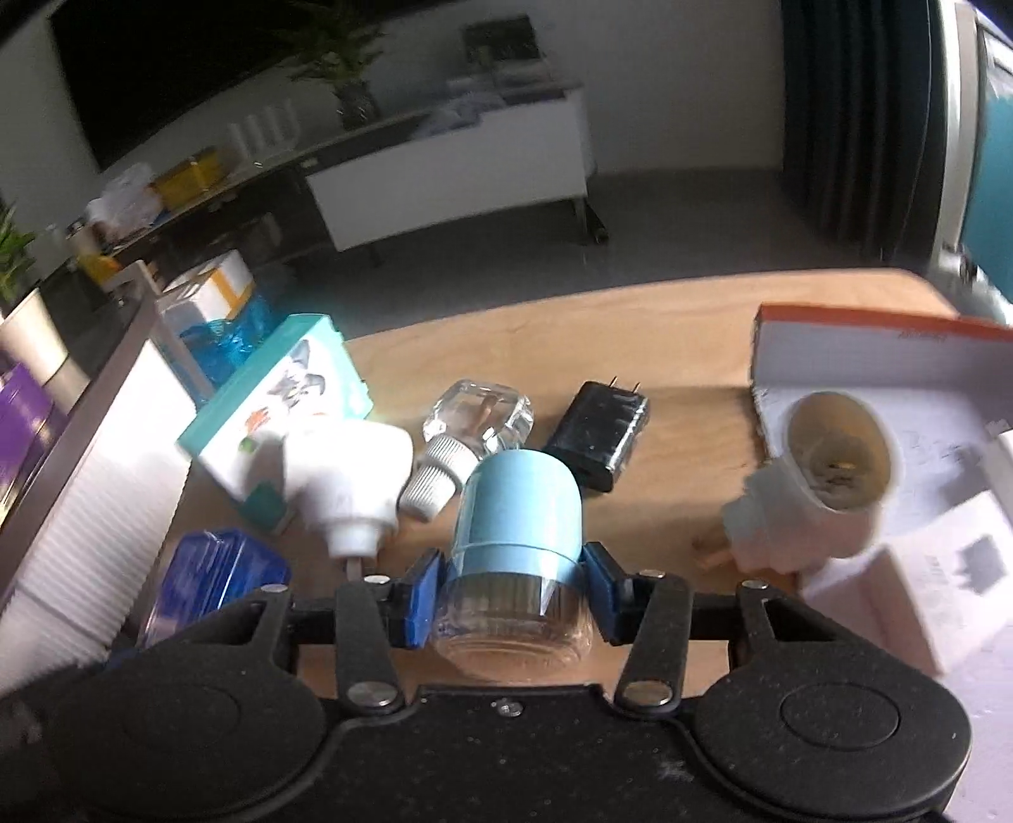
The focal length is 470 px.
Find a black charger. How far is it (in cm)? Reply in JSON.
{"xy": [602, 436], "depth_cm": 19.9}
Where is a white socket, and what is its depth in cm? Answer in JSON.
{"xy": [830, 461], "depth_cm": 13.4}
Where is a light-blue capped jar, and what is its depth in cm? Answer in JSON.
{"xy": [516, 544], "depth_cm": 12.2}
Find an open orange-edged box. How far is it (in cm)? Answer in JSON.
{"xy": [887, 354], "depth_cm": 18.9}
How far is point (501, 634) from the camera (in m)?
0.109
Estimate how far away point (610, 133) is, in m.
1.191
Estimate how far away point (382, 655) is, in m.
0.066
